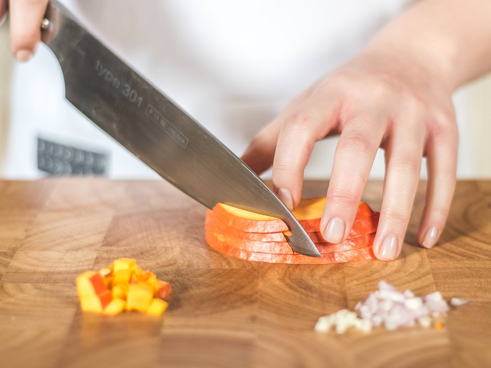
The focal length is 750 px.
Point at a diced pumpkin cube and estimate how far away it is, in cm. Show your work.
Pixel: (90, 283)
Opposite edges: (76, 283), (106, 285)
Apparent size = √((106 - 76)² + (285 - 283)²) = 30 px
Real size ≈ 1.4 cm
Distance = focal length × real size / apparent size = 750 × 1.4 / 30 = 35.0 cm
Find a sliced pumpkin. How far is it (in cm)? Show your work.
Pixel: (291, 257)
Opposite edges: (208, 244), (373, 257)
Apparent size = √((373 - 208)² + (257 - 244)²) = 166 px
Real size ≈ 8.7 cm
Distance = focal length × real size / apparent size = 750 × 8.7 / 166 = 39.3 cm
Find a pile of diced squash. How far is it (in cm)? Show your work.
Pixel: (123, 289)
Opposite edges: (76, 286), (171, 292)
Apparent size = √((171 - 76)² + (292 - 286)²) = 95 px
Real size ≈ 4.4 cm
Distance = focal length × real size / apparent size = 750 × 4.4 / 95 = 34.7 cm
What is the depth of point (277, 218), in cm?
38.8
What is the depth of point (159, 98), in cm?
39.2
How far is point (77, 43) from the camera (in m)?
0.398
